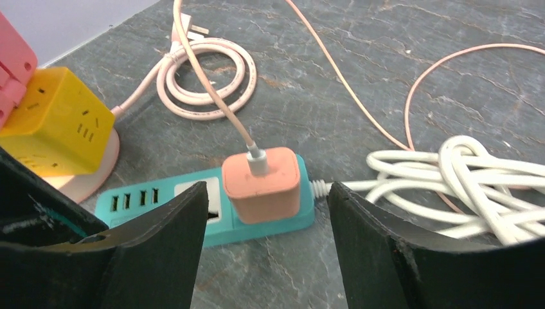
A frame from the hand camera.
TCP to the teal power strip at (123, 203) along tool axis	0.020 metres
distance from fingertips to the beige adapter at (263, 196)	0.005 metres
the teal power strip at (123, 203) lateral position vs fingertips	left: 0.107 metres
